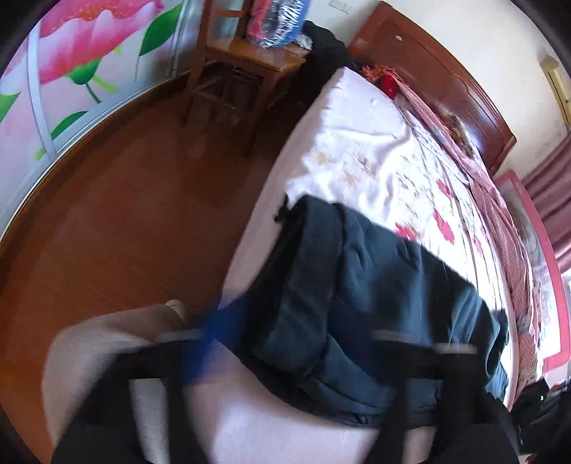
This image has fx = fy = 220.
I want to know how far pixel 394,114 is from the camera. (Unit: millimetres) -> I'd say 741 millimetres.
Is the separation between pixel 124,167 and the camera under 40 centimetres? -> nope
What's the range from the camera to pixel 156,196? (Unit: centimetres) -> That's 68.5 centimetres.
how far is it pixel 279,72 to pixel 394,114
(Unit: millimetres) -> About 516 millimetres, straight-line.
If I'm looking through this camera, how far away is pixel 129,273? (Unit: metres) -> 0.549 metres or so.
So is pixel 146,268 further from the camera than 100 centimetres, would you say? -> nope
